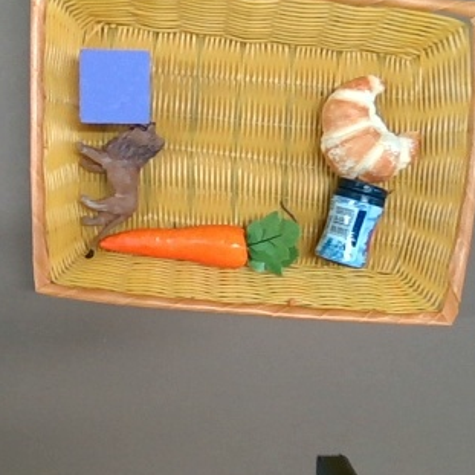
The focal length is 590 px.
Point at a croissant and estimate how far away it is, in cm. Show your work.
Position in the image: (358, 145)
Opposite edges: (335, 92), (391, 176)
Apparent span = √((391 - 335)² + (176 - 92)²) = 101 px
Actual span ≈ 9.2 cm
Depth = focal length × actual span / apparent span = 590 × 9.2 / 101 = 53.7 cm
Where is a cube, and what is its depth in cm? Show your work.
Position in the image: (113, 77)
Opposite edges: (115, 49), (115, 122)
Apparent span = 122 - 49 = 73 px
Actual span ≈ 6.0 cm
Depth = focal length × actual span / apparent span = 590 × 6.0 / 73 = 48.5 cm
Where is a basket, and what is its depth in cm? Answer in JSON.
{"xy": [249, 54], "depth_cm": 55.8}
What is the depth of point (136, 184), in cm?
55.7
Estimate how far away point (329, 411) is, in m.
0.616
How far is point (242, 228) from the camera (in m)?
0.567
